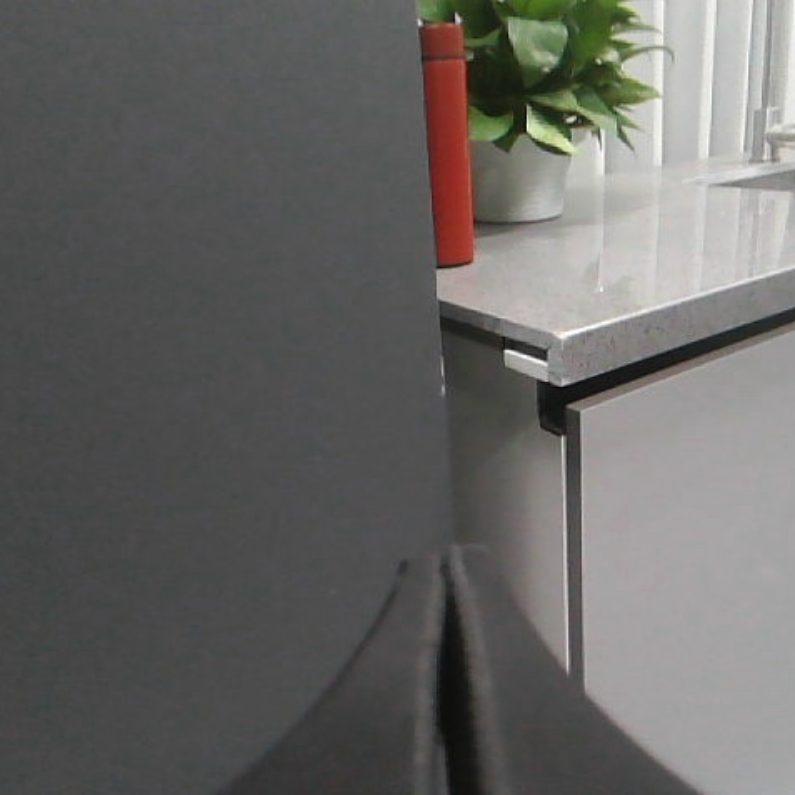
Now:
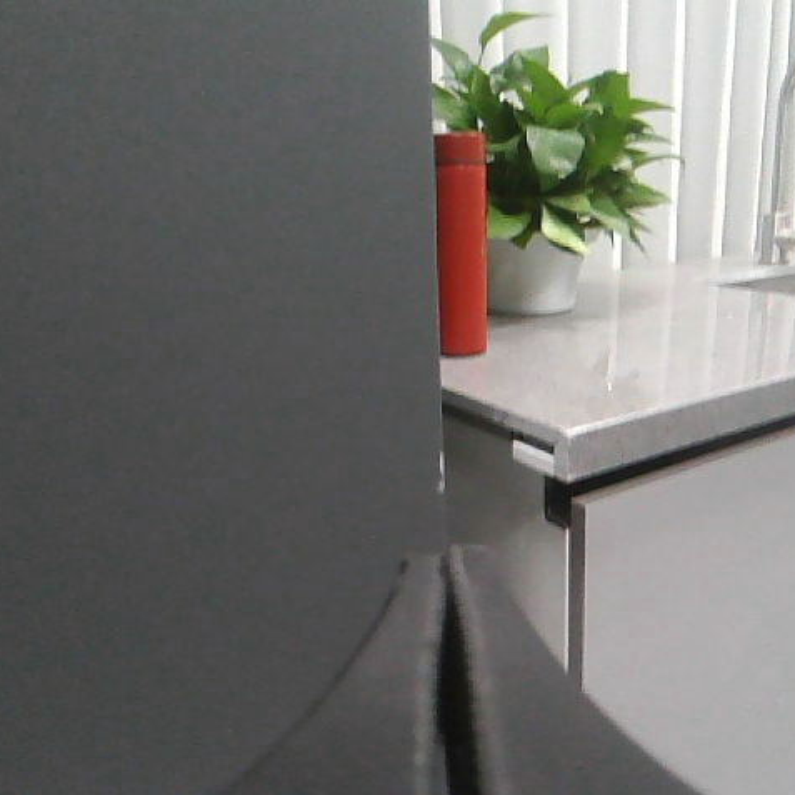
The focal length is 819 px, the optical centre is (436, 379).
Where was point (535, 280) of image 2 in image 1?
[521, 186]
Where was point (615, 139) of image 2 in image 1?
[601, 29]
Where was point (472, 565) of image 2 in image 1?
on the gripper
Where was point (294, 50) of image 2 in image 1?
out of view
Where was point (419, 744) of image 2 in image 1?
on the gripper
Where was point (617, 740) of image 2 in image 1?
on the gripper
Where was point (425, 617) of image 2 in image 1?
on the gripper
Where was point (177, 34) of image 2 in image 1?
out of view
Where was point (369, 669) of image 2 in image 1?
on the gripper
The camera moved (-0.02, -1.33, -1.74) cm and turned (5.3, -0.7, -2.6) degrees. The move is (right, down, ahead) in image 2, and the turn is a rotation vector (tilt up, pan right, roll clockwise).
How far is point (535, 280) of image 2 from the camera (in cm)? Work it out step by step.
Match in image 1: (521, 186)
Lens distortion: small
With the camera's turn undone = (521, 186) rotated by (-5.3, 0.7, 2.6) degrees = (536, 268)
Parallax in y = 268 - 280 = -12 px
Pixels from centre = 268 - 379 = -111 px
Depth = (focal length × move down - pixels from centre × move ahead) / parallax = (819 × (-1.33) - (-111) × (-1.74)) / (-12) = (-1089.27 - 193.14) / (-12) = -1282.41 / (-12) = 106.9 cm
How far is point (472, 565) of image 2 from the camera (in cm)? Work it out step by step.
Match in image 1: it moves with the camera, so can't triangulate
Depth ≈ 10.8 cm
